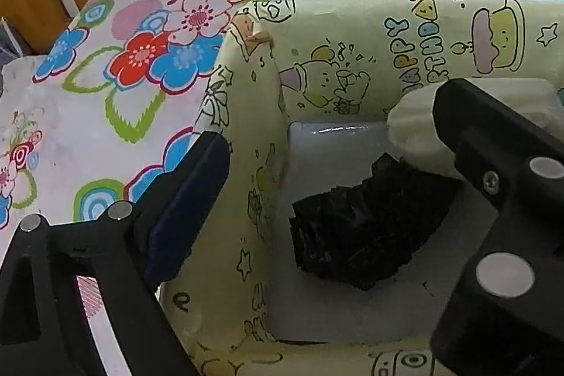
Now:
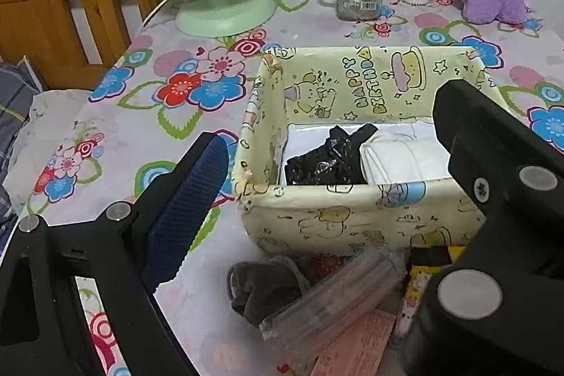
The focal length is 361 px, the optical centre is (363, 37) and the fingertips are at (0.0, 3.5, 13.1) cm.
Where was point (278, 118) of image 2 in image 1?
[268, 127]
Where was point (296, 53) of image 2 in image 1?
[296, 11]
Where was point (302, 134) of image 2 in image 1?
[313, 141]
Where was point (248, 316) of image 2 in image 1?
out of view
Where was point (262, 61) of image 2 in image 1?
[233, 31]
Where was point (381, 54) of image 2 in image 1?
[454, 11]
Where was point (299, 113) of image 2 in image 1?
[306, 107]
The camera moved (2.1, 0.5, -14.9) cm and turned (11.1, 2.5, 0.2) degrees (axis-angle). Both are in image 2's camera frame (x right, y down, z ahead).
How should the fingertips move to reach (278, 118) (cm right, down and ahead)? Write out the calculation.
In image 1: (268, 127)
Lens distortion: small
With the camera's turn undone = (268, 127) rotated by (-11.1, -2.5, -0.2) degrees = (244, 208)
Parallax in y = 208 - 118 = 90 px
Pixels from centre = 208 - 37 = 171 px
Depth = (focal length * move down - pixels from centre * move ahead) / parallax = (361 * 0.5 - 171 * (-14.9)) / 90 = (180.5 - (-2547.9)) / 90 = 2728.4 / 90 = 30.3 cm
Right of the camera: about -7.5 cm
Down from the camera: about 7.1 cm
Offset = (right, down, depth) - fingertips = (-7.5, 7.1, 30.3) - (0.0, 3.5, 13.1) = (-7.5, 3.6, 17.2) cm
Between the fingers? no
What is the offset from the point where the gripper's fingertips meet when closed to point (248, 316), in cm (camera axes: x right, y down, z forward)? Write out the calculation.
In image 1: out of view, so can't triangulate
Depth: about 16.8 cm
Right of the camera: about -7.3 cm
Down from the camera: about 17.6 cm
Offset = (right, down, depth) - fingertips = (-7.3, 17.6, 16.8) - (0.0, 3.5, 13.1) = (-7.3, 14.1, 3.7) cm
Between the fingers? no
